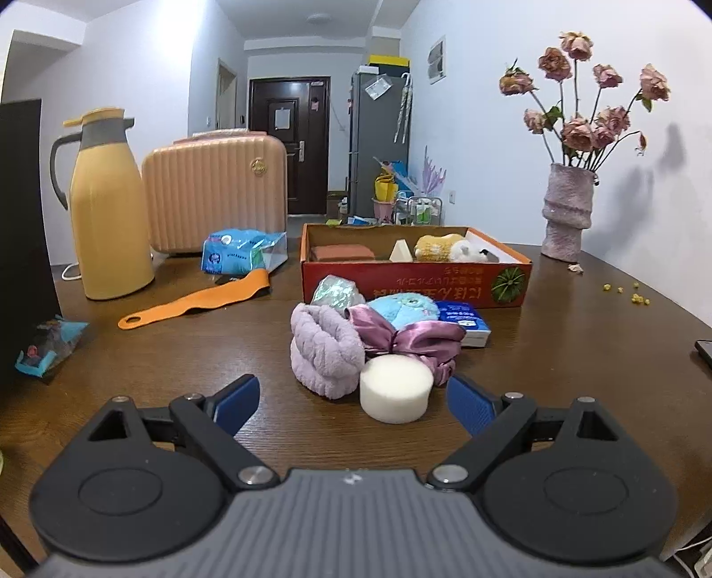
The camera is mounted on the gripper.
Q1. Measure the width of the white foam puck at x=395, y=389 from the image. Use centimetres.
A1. It measures about 5.5 cm.

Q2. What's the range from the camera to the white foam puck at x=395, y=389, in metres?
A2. It's about 0.247 m away.

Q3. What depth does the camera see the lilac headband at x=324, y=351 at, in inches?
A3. 10.2 in, roughly.

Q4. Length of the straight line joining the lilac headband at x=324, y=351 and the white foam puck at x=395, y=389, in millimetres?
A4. Around 63 mm, point to point.

